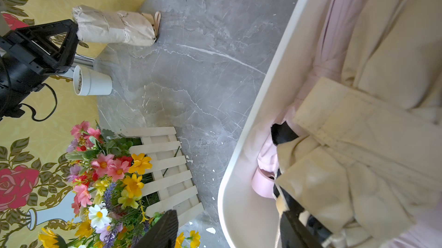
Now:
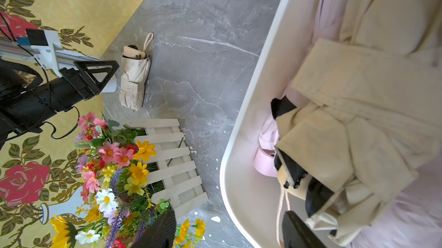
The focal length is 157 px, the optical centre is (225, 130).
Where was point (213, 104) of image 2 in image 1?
[211, 114]
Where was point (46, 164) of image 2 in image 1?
[35, 167]
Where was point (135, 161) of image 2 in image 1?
[130, 174]
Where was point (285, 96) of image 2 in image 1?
[285, 122]
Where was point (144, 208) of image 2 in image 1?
[138, 222]
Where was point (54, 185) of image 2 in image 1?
[43, 189]
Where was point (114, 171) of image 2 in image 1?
[108, 185]
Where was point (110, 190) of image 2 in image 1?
[103, 205]
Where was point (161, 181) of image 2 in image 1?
[156, 193]
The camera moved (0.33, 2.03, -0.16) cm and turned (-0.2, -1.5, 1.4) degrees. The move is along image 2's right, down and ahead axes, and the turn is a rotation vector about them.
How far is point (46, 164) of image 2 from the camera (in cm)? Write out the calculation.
Same point in image 1: (35, 167)
Lens distortion: small
Corrected for the turn = (35, 167) rotated by (0.2, 1.5, -1.4) degrees = (46, 170)
Parallax in y = 170 − 164 = 6 px, too small to triangulate
Depth ≈ 55.0 cm
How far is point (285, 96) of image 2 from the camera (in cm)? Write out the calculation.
Same point in image 1: (285, 122)
Lens distortion: small
Corrected for the turn = (285, 122) rotated by (0.2, 1.5, -1.4) degrees = (290, 120)
Parallax in y = 120 − 96 = 24 px
Pixels from centre = 120 − 130 = -10 px
Depth = (focal length × move down − pixels from centre × move ahead) ÷ parallax = (157 × 2.03 − (-10) × (-0.16)) ÷ 24 = (318.71 − 1.6) ÷ 24 = 317.11 ÷ 24 = 13.2 cm
